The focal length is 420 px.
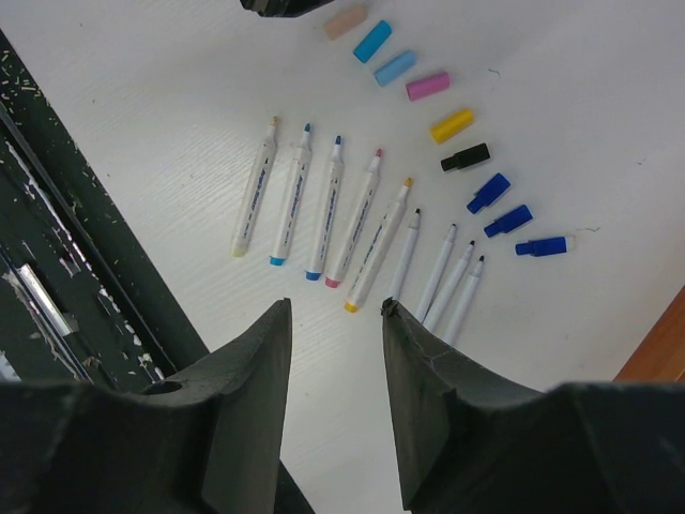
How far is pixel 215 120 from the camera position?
326 millimetres

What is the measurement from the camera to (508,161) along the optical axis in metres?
0.31

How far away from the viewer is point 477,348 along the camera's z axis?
0.33 metres

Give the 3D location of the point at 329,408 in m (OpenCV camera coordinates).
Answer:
(-0.011, 0.124, 0.345)

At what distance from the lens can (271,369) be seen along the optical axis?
10.0 cm

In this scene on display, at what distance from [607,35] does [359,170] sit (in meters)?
0.20

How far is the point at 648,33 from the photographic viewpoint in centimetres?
29.2

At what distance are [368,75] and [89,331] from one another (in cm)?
31.2

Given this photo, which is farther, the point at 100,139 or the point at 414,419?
the point at 100,139

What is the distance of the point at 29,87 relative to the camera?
34.7 centimetres

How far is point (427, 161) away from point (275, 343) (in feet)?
0.79

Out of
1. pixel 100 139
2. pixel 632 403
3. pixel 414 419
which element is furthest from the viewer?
pixel 100 139

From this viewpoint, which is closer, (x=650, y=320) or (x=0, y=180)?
(x=650, y=320)

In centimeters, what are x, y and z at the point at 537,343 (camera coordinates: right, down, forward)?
(15.2, 6.6, 32.3)

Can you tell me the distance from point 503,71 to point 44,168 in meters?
0.38

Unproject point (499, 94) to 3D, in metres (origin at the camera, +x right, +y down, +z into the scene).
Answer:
(0.115, -0.120, 0.305)

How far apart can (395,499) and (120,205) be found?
0.34 meters

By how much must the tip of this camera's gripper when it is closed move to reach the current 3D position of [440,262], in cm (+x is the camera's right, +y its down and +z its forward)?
(7.6, -1.3, 16.8)

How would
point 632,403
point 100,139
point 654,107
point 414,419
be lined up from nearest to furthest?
point 632,403
point 414,419
point 654,107
point 100,139

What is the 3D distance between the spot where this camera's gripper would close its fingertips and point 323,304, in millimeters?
187

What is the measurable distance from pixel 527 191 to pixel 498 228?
0.04 metres

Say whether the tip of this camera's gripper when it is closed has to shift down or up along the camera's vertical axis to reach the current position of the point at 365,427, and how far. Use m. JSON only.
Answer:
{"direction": "down", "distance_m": 0.123}

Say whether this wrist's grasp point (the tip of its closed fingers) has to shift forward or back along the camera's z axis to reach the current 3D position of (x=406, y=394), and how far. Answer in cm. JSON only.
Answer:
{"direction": "back", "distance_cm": 5.2}

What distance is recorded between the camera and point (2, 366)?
364mm

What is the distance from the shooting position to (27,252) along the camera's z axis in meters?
0.35

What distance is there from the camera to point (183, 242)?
0.34 metres

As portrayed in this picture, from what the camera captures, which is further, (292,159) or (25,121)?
(25,121)
